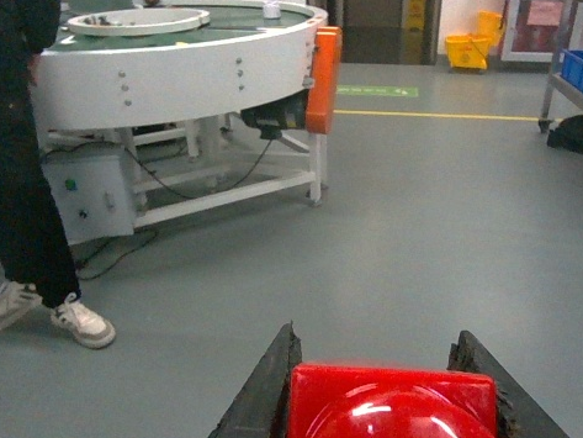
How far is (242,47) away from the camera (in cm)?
169.9

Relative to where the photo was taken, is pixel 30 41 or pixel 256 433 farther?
pixel 30 41

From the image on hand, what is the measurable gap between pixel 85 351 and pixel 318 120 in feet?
3.91

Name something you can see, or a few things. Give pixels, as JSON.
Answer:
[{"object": "yellow mop bucket", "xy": [470, 51]}]

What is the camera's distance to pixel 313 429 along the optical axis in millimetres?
71

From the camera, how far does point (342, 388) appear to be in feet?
0.24

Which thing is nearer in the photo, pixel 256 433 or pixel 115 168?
pixel 256 433

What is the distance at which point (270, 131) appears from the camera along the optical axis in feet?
7.04

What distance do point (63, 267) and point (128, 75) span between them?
63.8cm

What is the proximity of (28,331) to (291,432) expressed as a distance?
74.37 inches

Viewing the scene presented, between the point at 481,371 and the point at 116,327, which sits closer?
the point at 481,371

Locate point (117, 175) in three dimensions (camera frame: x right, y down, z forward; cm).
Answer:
(-60.7, -15.0, 178.7)

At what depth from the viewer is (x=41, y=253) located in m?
1.57

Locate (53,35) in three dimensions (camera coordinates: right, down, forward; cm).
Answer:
(-68.5, -53.1, 149.2)

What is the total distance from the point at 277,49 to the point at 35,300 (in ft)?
4.01

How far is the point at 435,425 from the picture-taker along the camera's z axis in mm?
61

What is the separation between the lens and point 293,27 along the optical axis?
6.188 ft

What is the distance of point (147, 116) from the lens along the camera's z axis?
64.79 inches
